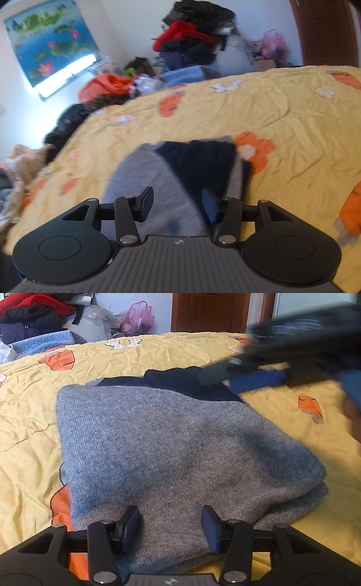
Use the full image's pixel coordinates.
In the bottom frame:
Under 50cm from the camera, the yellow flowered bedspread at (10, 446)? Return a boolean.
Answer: true
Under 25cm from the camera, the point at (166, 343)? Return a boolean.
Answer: false
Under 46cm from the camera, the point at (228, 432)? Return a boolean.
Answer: true
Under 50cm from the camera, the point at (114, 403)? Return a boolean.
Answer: true
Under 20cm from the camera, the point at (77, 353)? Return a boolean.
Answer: false
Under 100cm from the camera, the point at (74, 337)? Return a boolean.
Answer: true
